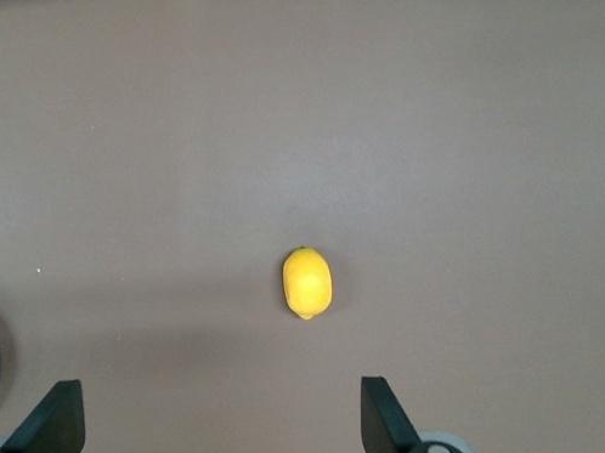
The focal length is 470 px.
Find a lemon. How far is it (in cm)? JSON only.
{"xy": [305, 269], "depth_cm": 58.4}
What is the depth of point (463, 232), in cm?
63.6
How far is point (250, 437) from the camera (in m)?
0.636
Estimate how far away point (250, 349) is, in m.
0.639
